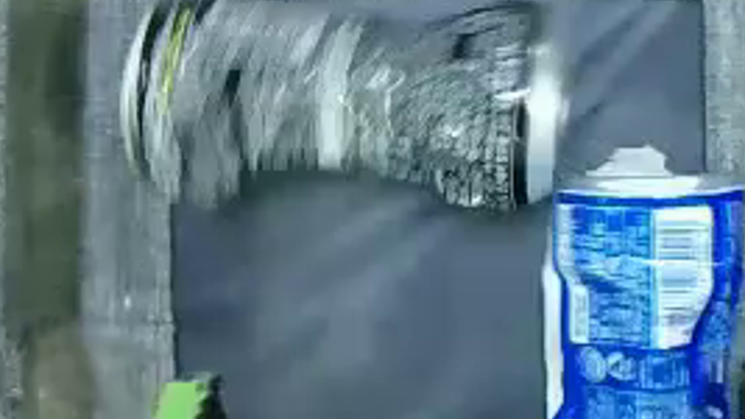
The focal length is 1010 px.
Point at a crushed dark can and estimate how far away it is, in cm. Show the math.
Location: (339, 104)
Edges: (121, 95), (564, 99)
Apparent span = √((564 - 121)² + (99 - 95)²) = 443 px
Real span ≈ 13.1 cm
Distance = focal length · real span / apparent span = 1010 · 13.1 / 443 = 29.9 cm
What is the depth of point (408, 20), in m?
0.294
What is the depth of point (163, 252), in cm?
29.5
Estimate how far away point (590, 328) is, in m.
0.239
